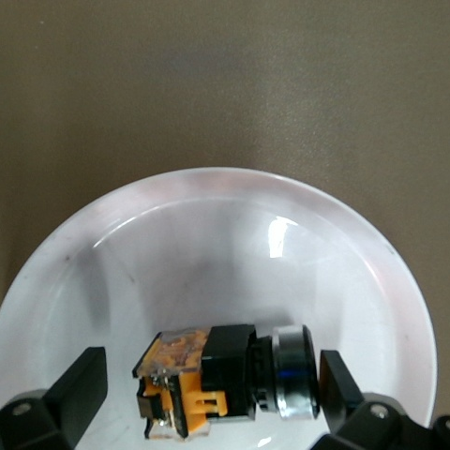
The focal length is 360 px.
[request] Give the end-effector-frame move to the pale pink plate near (218, 187), all three parts. (Unit: mm) Leave out the unit. Count right and down and forward as positive.
[reply] 2, -77, -9
[request] How far away from the fingertips is the orange switch near (218, 380)? (Unit: mm) Leave out the unit.
[reply] 33
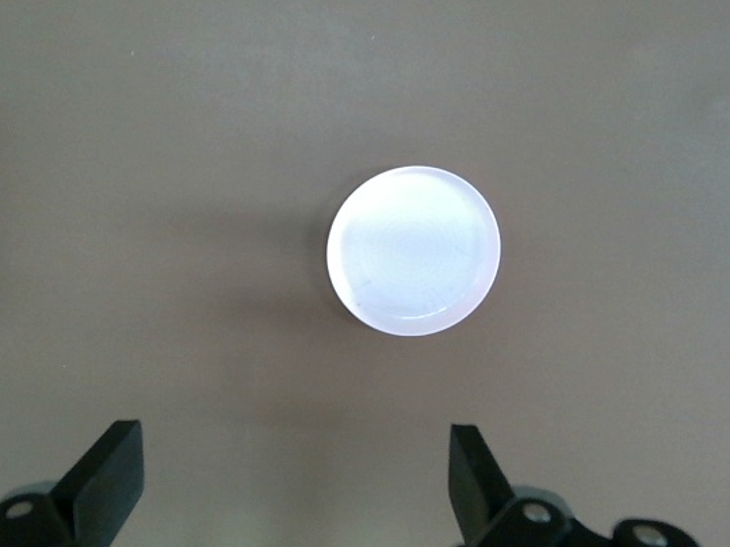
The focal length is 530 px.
[request] Give the end-effector-frame move to the plate near (413, 248), all three parts. (Unit: mm) Leave out the unit. Count right and down and forward as positive.
[reply] 100, -10, 408
